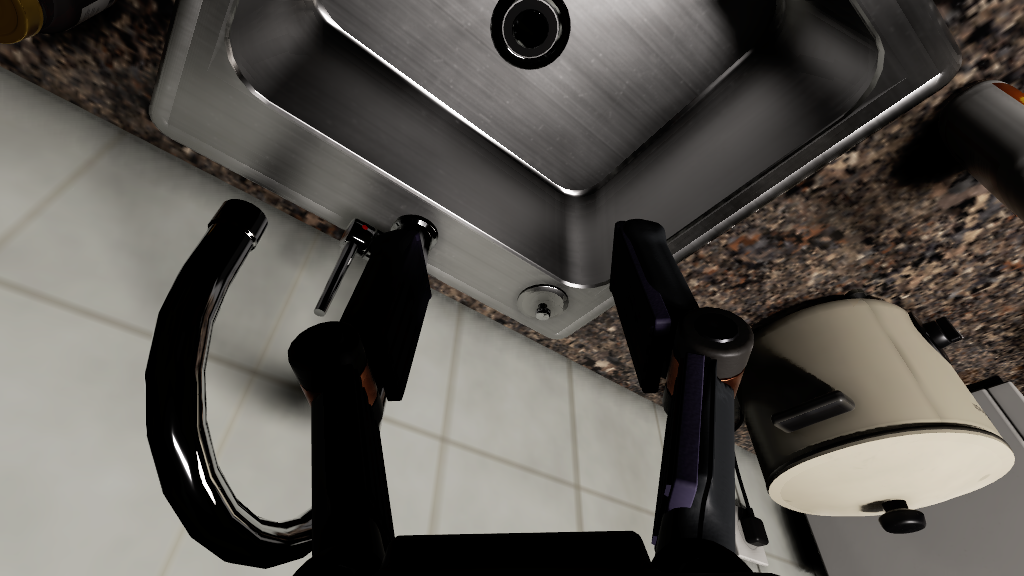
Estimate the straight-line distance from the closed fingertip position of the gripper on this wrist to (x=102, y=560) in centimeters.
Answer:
36.1

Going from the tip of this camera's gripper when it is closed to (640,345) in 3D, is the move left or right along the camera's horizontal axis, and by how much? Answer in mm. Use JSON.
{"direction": "right", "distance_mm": 29}

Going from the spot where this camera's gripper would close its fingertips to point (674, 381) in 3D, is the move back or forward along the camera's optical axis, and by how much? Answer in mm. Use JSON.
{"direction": "back", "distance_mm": 31}

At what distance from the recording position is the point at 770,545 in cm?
82.8

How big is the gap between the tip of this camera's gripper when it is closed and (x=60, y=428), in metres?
0.378

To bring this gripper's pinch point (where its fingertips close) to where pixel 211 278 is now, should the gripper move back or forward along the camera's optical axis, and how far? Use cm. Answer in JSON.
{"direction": "forward", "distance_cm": 9.7}

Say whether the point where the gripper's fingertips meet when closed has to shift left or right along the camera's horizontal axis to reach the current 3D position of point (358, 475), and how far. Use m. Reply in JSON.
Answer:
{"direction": "left", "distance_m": 0.027}

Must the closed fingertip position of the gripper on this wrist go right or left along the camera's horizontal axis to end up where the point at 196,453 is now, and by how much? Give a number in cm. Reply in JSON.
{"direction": "left", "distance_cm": 14.2}

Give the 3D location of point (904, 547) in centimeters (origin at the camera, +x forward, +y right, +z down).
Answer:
(72.4, 59.3, 39.2)

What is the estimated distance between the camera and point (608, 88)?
59.6 cm

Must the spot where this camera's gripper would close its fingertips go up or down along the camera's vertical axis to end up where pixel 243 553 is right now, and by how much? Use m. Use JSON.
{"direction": "down", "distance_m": 0.133}

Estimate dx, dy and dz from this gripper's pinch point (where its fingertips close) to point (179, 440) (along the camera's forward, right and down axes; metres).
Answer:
(0.072, -0.146, 0.068)

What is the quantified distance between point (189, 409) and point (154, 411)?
0.50 inches

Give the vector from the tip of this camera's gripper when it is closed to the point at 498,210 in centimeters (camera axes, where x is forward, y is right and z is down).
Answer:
(45.3, -1.8, -9.4)

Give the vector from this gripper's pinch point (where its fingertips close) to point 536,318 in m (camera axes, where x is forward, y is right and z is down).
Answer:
(0.513, 0.031, 0.043)

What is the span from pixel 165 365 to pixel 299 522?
13.1cm

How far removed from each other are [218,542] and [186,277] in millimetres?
126

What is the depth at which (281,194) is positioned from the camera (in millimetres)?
514

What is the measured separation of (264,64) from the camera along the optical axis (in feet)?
1.481

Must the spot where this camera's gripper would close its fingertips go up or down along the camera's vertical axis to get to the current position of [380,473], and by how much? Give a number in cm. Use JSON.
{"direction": "down", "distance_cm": 3.8}
